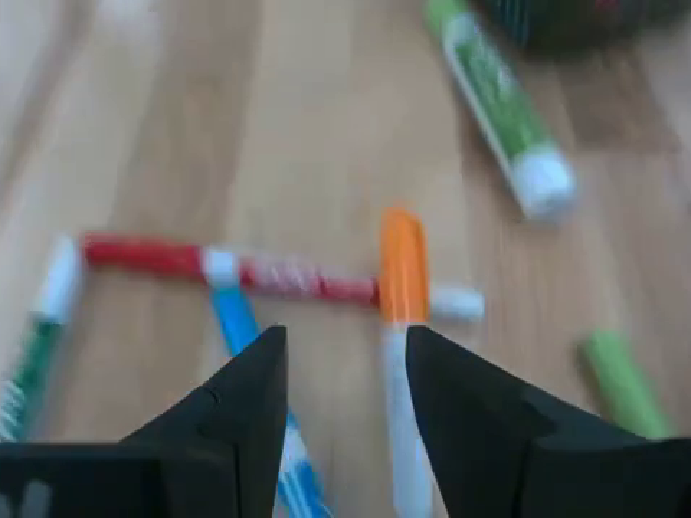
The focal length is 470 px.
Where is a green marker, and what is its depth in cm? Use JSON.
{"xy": [529, 157], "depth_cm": 16.1}
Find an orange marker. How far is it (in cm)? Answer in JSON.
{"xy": [405, 279], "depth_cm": 14.1}
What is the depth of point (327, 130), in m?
0.195
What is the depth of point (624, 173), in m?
0.174
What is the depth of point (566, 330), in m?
0.148
